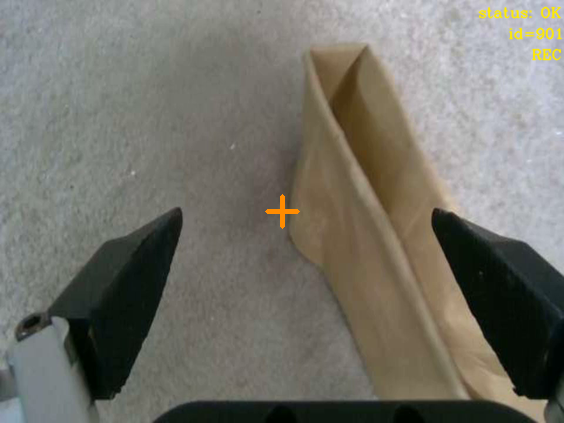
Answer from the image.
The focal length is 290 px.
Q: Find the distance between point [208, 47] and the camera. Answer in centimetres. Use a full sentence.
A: Point [208, 47] is at a depth of 20.9 centimeters.
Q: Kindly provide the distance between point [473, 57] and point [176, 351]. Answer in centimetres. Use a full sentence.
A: The segment joining point [473, 57] and point [176, 351] has a length of 35.4 centimeters.
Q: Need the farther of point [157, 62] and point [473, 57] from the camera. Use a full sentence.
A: Ranking point [157, 62] and point [473, 57] by depth, the farther comes out as point [473, 57].
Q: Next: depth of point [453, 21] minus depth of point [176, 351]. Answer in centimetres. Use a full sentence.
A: Point [453, 21] is more remote from the camera than point [176, 351] by 13.9 centimeters.
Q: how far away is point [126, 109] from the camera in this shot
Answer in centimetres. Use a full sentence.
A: From the lens, point [126, 109] is about 18.4 centimeters away.
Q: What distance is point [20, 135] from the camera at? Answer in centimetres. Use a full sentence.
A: The range from the camera to point [20, 135] is 16.5 centimeters.
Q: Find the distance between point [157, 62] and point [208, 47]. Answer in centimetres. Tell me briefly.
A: Straight-line distance, point [157, 62] to point [208, 47]: 3.7 centimeters.
